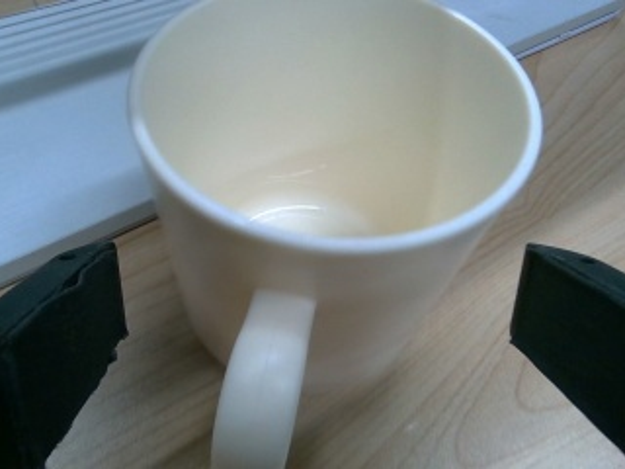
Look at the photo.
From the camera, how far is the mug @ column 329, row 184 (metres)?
around 0.165 m
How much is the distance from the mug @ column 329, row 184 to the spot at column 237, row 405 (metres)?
around 0.110 m
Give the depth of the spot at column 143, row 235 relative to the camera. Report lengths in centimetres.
around 16.4 cm
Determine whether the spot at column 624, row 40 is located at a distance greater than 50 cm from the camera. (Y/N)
N
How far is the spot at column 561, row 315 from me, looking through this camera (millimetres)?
around 82 mm
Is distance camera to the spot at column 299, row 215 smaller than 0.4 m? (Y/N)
Y
